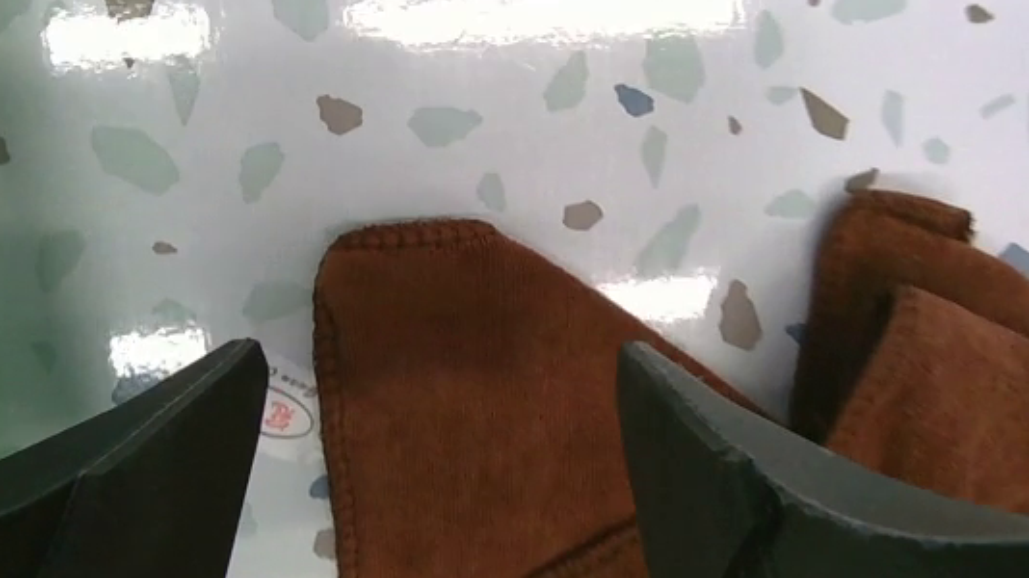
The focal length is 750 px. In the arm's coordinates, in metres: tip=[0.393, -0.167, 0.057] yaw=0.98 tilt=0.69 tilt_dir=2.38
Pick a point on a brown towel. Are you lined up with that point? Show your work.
Brown towel: pixel (490, 553)
Where the gripper would land if lowered vertically: (420, 308)
Offset right in the picture ≈ 0.019 m
Offset up in the picture ≈ -0.072 m
Picture right, in the arm's axes = (cos(yaw), sin(yaw)) = (cos(0.98), sin(0.98)) = (0.557, 0.830)
Picture up, in the arm's axes = (-sin(yaw), cos(yaw)) = (-0.830, 0.557)
Move = offset right × picture right + offset up × picture up = 0.019 × (0.557, 0.830) + (-0.072) × (-0.830, 0.557) = (0.070, -0.024) m
Goal = tip + move = (0.393, -0.167) + (0.070, -0.024) = (0.463, -0.191) m
Length of the move = √(0.070² + (-0.024)²) = 0.074 m
Lined up (within 0.02 m)? 0.074 ≥ 0.02, so no
